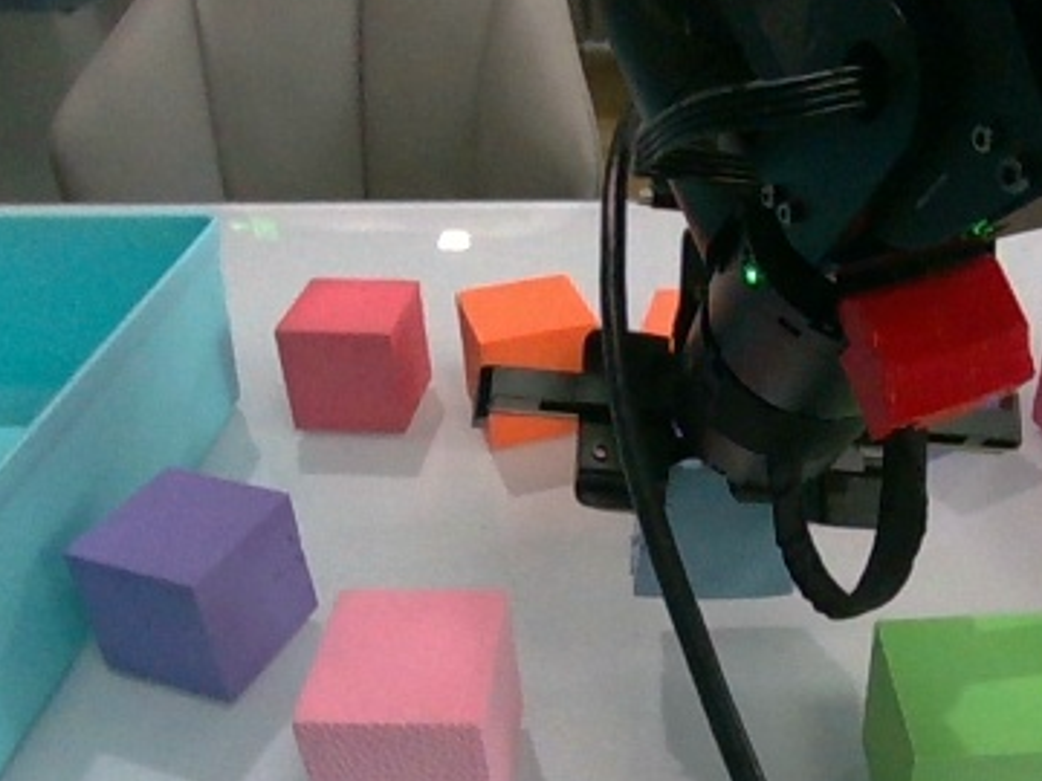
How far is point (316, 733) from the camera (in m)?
0.350
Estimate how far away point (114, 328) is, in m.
0.485
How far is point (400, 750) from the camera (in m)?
0.353
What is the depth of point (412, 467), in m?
0.582
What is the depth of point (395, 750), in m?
0.353
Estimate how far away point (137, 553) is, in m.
0.413
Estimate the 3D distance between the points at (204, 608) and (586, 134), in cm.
61.8
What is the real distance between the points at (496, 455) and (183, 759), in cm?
21.2
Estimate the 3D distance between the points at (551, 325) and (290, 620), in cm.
20.3
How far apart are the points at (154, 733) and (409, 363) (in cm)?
22.9
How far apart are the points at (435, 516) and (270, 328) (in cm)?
14.4
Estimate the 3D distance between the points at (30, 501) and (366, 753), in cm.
16.1
